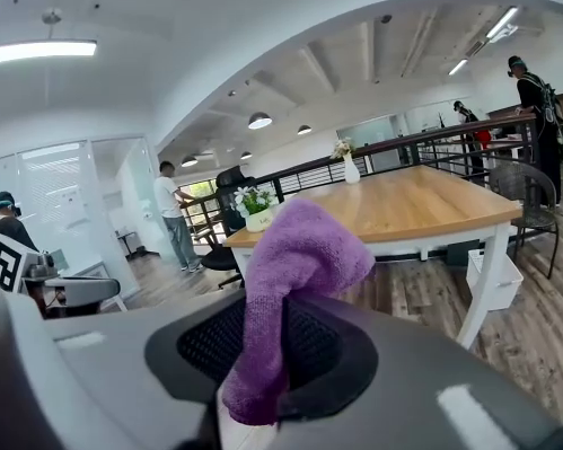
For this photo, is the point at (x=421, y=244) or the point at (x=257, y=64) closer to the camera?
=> the point at (x=421, y=244)
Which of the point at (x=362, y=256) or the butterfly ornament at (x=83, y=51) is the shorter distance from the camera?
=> no butterfly ornament in view
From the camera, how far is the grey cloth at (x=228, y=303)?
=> not visible
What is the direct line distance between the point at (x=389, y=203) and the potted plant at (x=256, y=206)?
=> roughly 522 millimeters
